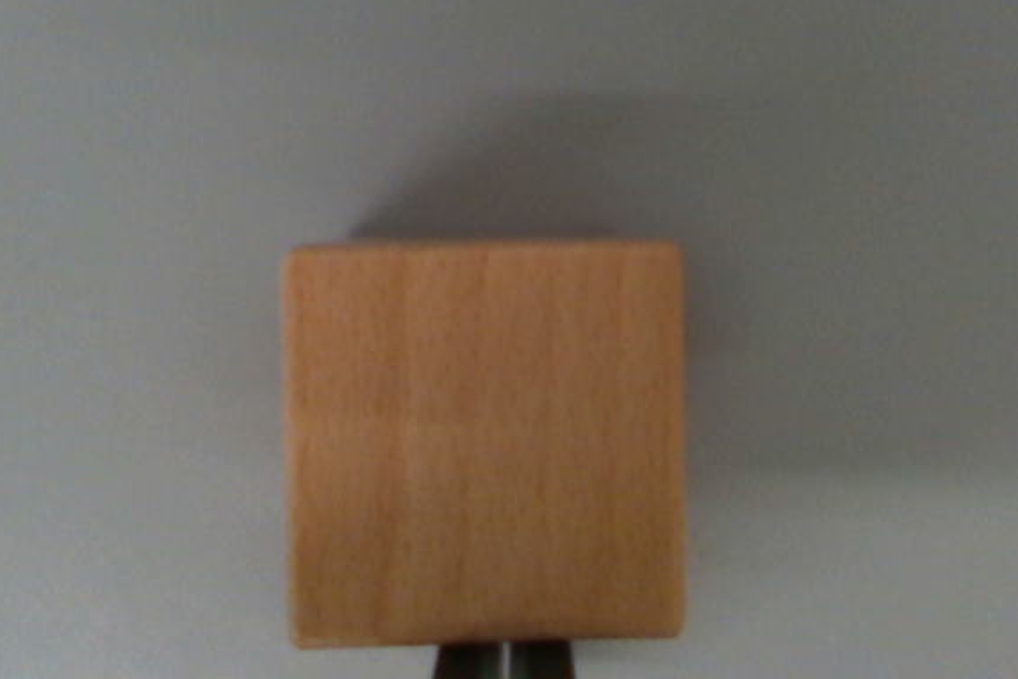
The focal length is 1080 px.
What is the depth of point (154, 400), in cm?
15.7
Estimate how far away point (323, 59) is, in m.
0.154
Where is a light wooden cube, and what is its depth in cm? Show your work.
Position in the image: (485, 392)
Opposite edges: (481, 242), (491, 639)
Apparent span = sqrt((491 - 481)**2 + (639 - 242)**2) = 397 px
Actual span ~ 4.3 cm
Distance = focal length * actual span / apparent span = 1080 * 4.3 / 397 = 11.7 cm
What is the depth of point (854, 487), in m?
0.161
